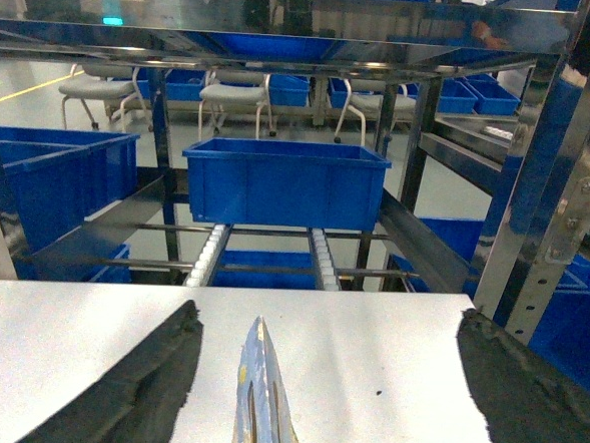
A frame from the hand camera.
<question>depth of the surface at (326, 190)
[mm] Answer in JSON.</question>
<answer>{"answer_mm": 921}</answer>
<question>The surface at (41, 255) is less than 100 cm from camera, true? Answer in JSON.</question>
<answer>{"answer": true}</answer>
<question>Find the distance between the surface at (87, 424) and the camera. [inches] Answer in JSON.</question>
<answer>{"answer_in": 2.4}</answer>
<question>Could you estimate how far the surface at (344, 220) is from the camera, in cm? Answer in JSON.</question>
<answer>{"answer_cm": 94.8}</answer>
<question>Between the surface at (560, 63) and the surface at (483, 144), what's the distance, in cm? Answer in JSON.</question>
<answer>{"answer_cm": 44.2}</answer>
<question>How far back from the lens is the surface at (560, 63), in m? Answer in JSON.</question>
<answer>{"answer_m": 0.398}</answer>
